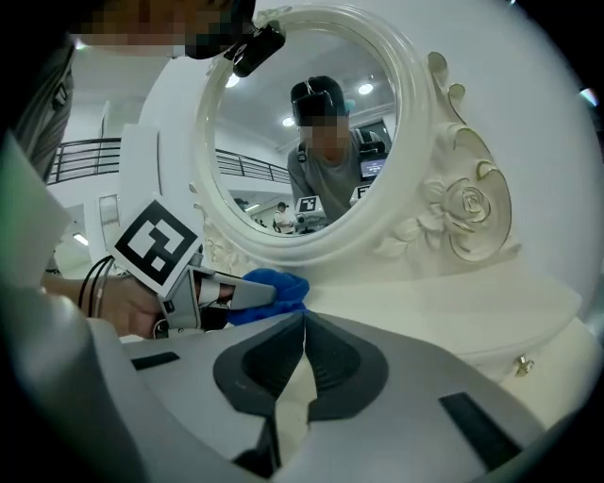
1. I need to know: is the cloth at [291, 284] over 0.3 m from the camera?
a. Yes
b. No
b
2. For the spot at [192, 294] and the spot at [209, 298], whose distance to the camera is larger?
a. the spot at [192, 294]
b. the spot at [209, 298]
b
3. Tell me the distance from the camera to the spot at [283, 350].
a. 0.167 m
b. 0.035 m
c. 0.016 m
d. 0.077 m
d
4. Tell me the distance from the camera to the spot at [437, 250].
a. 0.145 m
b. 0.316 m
a
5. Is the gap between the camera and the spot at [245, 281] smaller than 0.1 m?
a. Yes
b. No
b
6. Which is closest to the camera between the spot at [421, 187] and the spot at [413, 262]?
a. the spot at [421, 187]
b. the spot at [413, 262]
a
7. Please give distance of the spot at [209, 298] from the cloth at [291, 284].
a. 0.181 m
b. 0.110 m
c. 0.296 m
b
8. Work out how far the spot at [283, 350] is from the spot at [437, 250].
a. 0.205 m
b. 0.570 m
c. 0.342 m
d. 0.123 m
a
